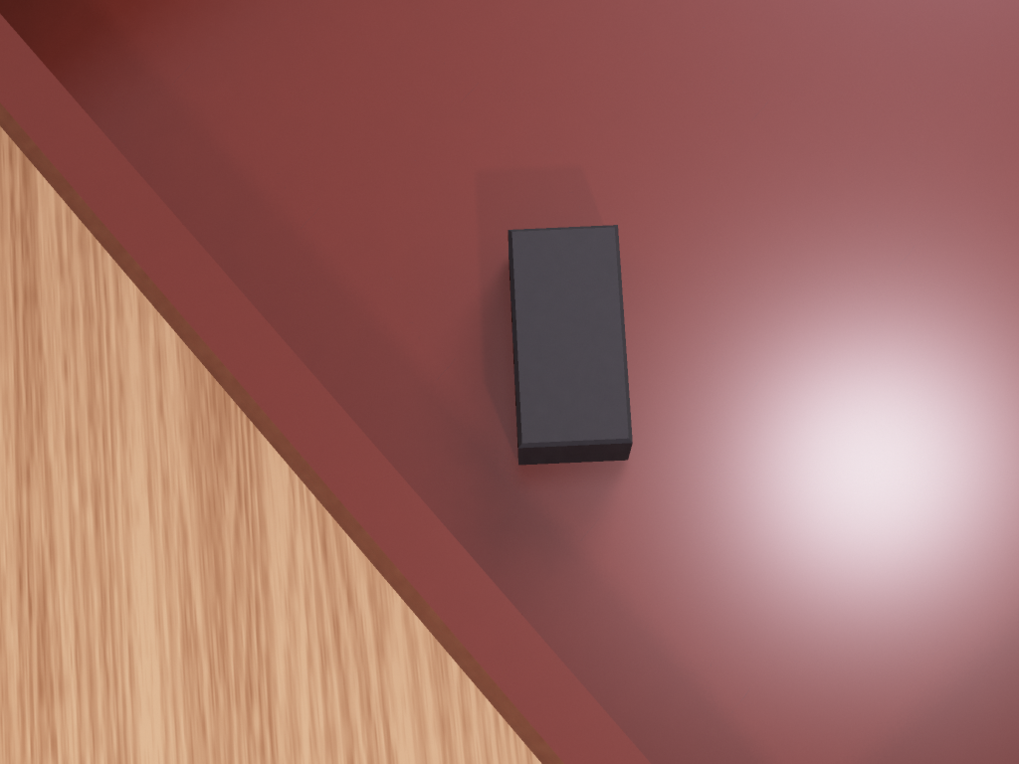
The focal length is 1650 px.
[request] Let me check the distance from the point at (x=540, y=425) to the block seen at (x=569, y=345). [metres]
[reply] 0.021 meters
[request] Give me the range from the camera to the block seen at (x=569, y=345). [metres]
[reply] 0.402 meters
[request] Estimate depth: the point at (x=449, y=688). [metres]
[reply] 0.402 meters
[request] Report the point-to-point distance between the point at (x=998, y=697) and the point at (x=128, y=49). [metres]
[reply] 0.281 meters
